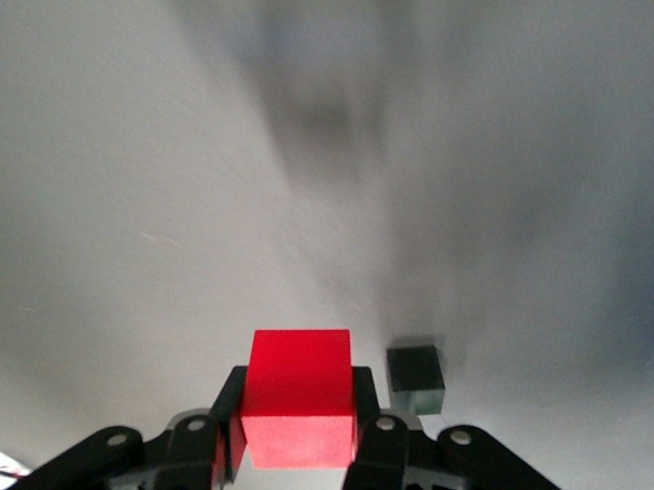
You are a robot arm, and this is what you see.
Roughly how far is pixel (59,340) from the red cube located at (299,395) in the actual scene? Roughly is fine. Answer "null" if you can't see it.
22 cm or so.
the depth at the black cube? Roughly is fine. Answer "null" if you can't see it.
29 cm, roughly.
